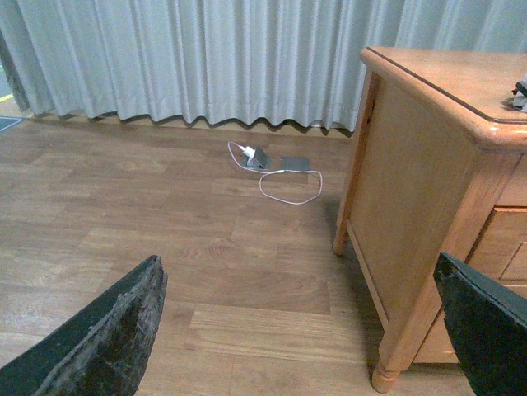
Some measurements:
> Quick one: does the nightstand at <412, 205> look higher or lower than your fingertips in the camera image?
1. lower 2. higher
2. higher
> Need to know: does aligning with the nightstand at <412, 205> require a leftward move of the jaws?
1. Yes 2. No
2. No
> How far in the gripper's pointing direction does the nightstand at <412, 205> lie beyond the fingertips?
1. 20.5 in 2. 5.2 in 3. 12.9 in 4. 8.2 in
3. 12.9 in
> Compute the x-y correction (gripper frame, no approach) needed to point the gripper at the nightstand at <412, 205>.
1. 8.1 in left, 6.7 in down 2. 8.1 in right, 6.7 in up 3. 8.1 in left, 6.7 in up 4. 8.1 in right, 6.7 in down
4. 8.1 in right, 6.7 in down
